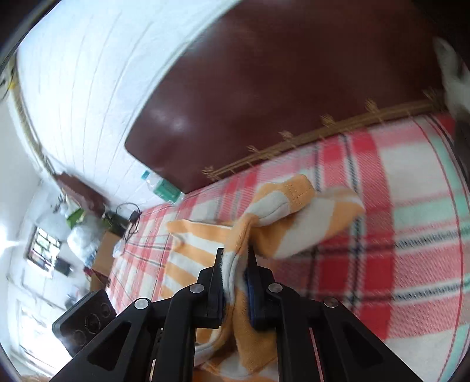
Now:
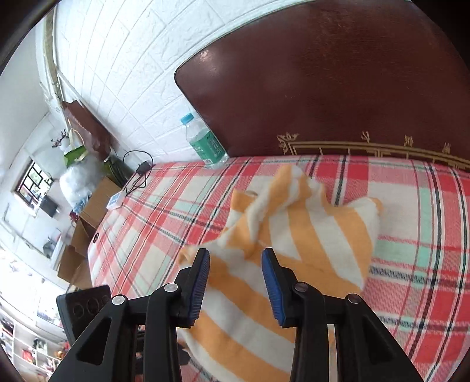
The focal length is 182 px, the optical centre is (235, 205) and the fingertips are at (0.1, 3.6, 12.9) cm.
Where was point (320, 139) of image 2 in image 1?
[228, 163]
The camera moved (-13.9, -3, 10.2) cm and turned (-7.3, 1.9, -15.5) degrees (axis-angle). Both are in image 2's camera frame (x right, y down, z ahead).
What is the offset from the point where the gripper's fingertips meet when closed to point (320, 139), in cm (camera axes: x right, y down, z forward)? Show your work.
Match in image 1: (228, 163)
Lens distortion: too large to triangulate
Estimated depth ≈ 26.8 cm
Right of the camera ≈ 14.2 cm
Down from the camera ≈ -11.1 cm
From the fingertips = (right, down, depth) − fingertips = (14.2, -11.1, 26.8) − (0.1, 3.6, 12.9) = (14.1, -14.7, 13.9) cm
Between the fingers? no
